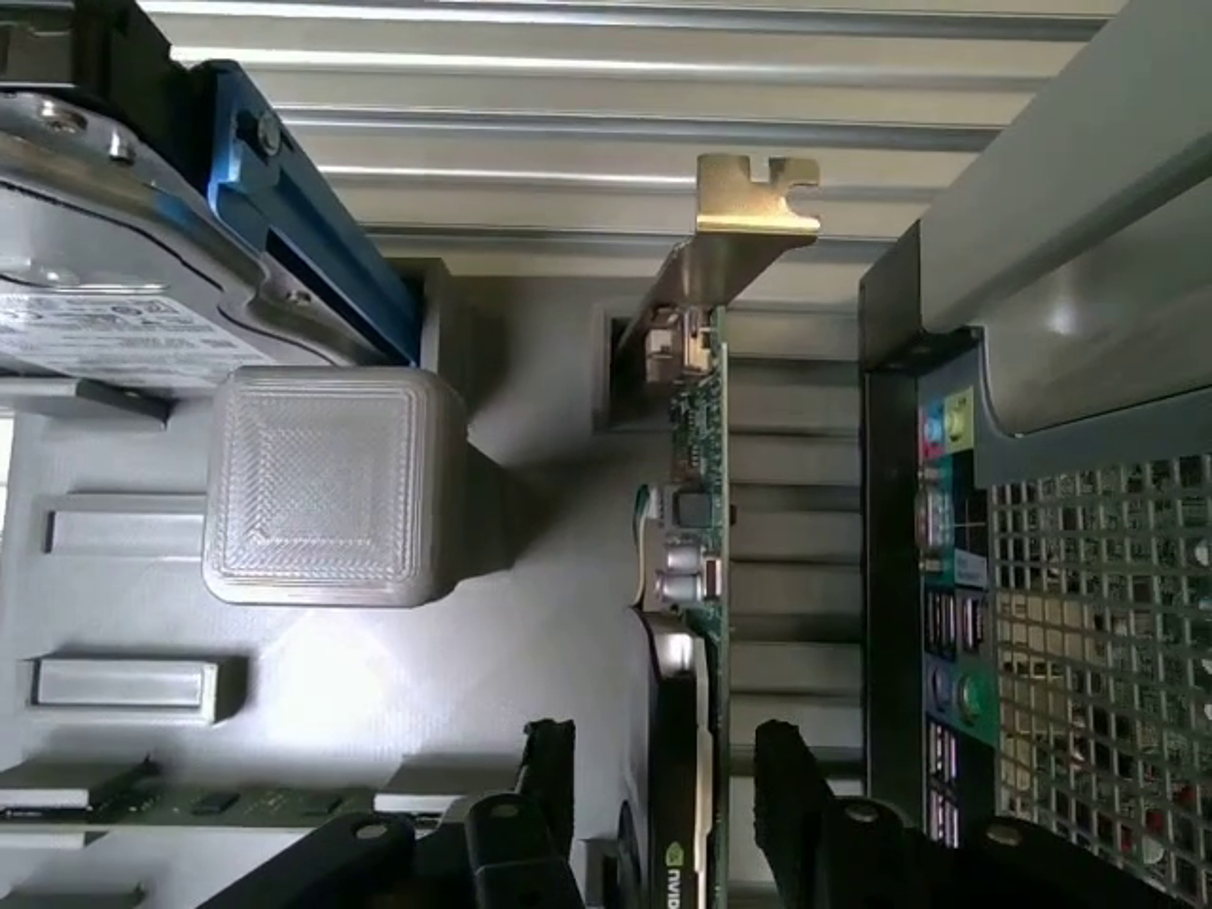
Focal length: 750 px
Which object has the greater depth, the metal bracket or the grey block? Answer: The metal bracket
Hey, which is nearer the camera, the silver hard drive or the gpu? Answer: The silver hard drive
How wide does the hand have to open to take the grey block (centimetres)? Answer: Around 3.0 cm
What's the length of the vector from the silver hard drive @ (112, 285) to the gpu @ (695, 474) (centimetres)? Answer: Around 11.6 cm
